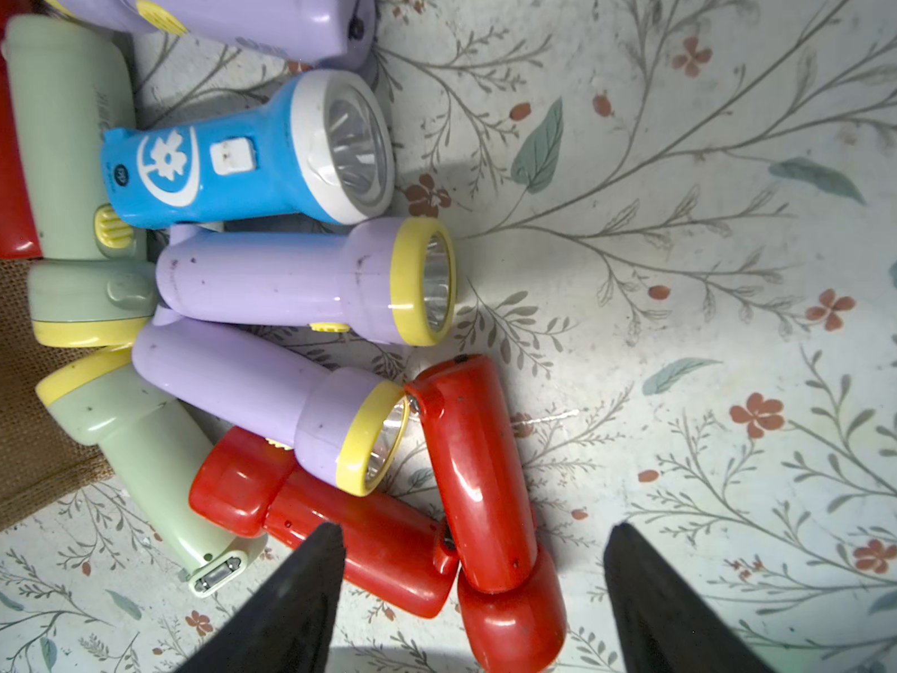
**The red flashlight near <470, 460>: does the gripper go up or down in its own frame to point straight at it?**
Down

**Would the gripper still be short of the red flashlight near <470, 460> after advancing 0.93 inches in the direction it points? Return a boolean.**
True

